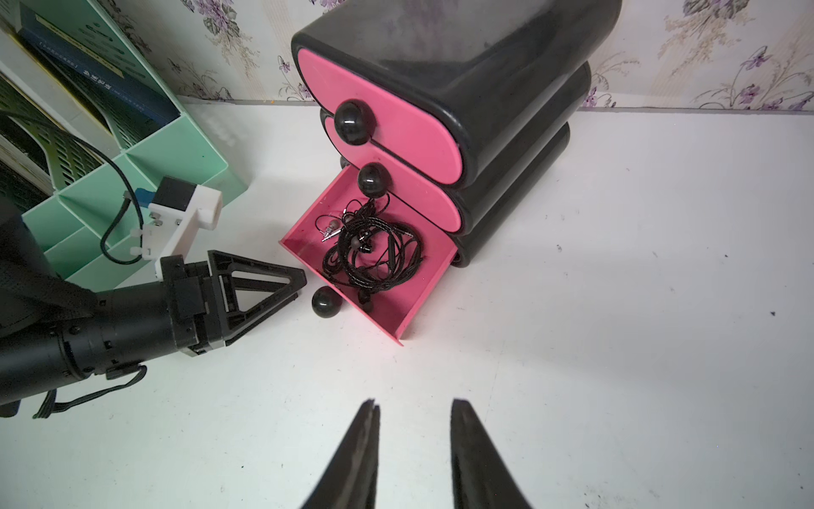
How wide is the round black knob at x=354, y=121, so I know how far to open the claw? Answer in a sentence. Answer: A grasp on the round black knob at x=354, y=121 requires a jaw opening of about 1.2 in.
